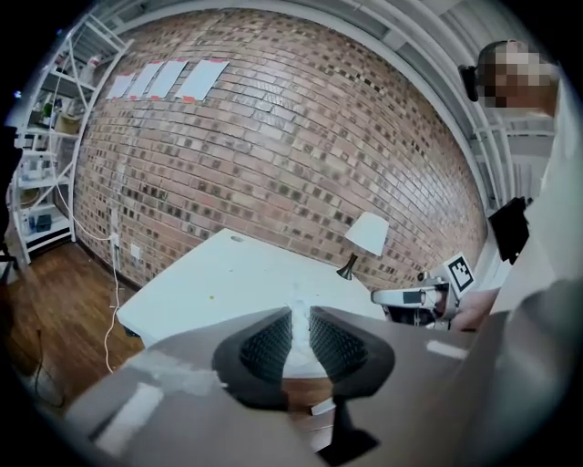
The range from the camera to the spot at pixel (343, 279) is 68.5 cm.
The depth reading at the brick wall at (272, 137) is 58.5 cm.
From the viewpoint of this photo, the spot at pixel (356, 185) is 71.5 cm away.
